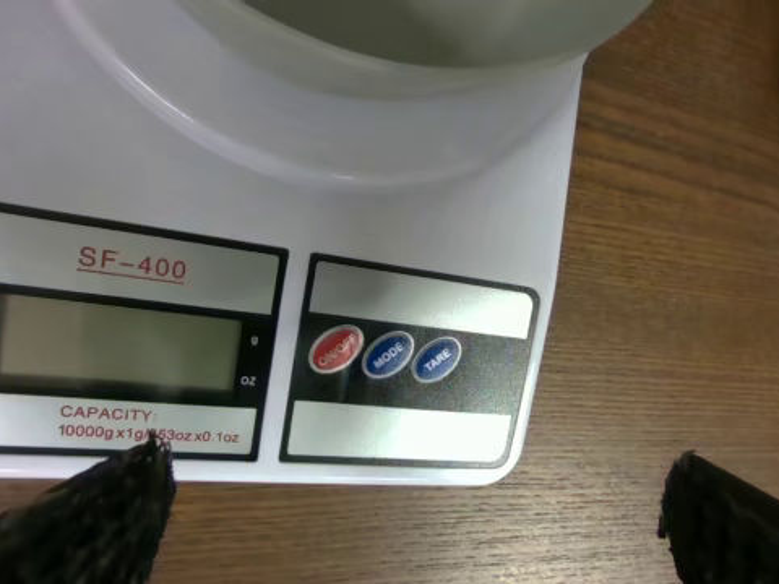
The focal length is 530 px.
Input: Which vertical direction, in this photo, should the gripper move to put distance between itself and the scale at (211, 284)?
Output: down
Input: Would the fingertips undershoot the display if the gripper advanced 0.07 m? (yes/no)
Output: No.
Input: Pretend the robot grabs the display and brings it to the scale at (211, 284). Does the gripper carry it left or right in the frame?
Output: right
